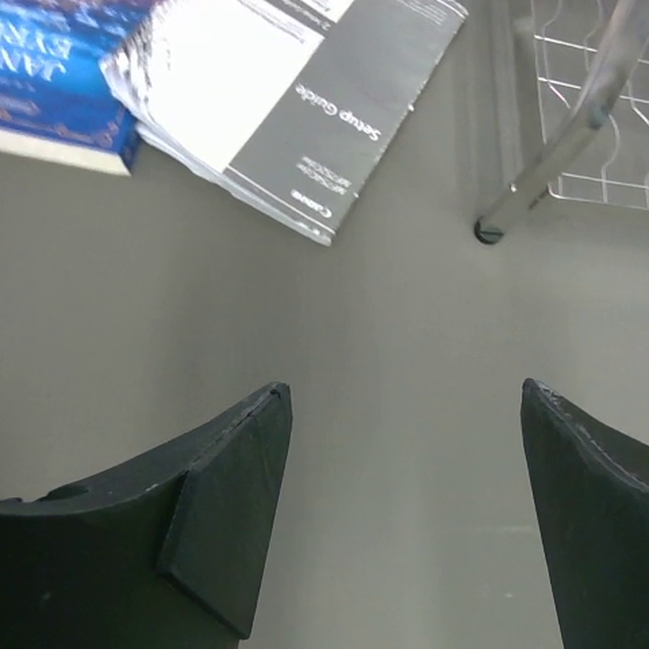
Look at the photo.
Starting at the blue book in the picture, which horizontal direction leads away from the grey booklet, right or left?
left
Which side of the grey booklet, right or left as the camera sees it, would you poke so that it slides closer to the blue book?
right
